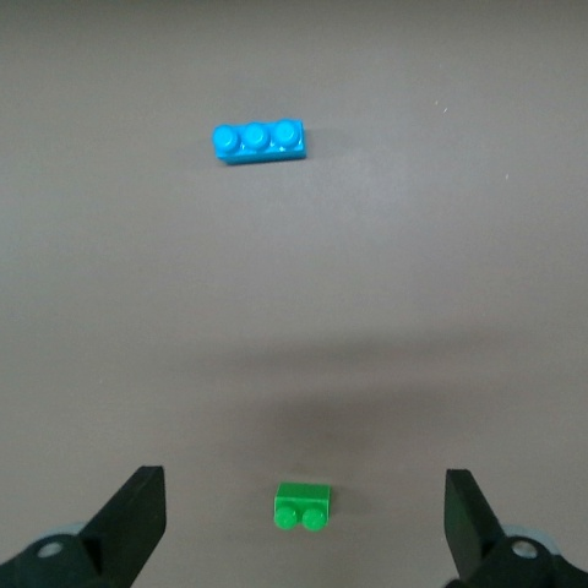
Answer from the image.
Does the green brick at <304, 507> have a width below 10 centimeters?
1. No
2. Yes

2.

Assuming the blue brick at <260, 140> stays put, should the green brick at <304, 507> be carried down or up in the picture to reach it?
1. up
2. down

1.

